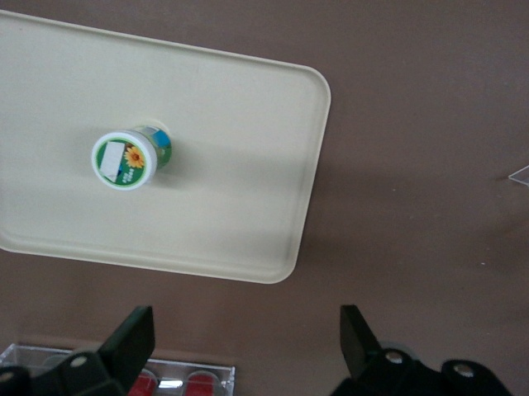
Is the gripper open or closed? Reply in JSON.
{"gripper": "open"}
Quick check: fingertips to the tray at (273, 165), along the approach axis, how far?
9.2in
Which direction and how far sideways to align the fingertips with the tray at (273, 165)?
0.6in to the right
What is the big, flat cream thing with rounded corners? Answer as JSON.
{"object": "tray"}
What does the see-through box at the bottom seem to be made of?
It seems to be made of clear plastic.
